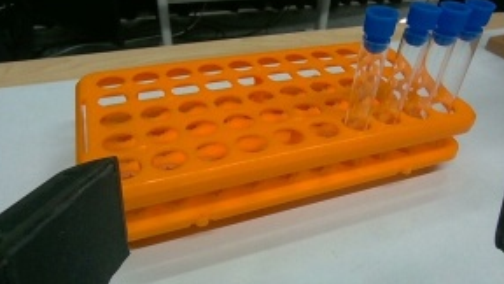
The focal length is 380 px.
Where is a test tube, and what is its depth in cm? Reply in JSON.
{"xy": [382, 14], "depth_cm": 19.2}
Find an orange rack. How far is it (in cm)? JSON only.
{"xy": [221, 128], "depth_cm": 22.0}
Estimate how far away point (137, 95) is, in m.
0.244
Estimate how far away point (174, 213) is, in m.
0.202
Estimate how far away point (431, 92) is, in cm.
23.4
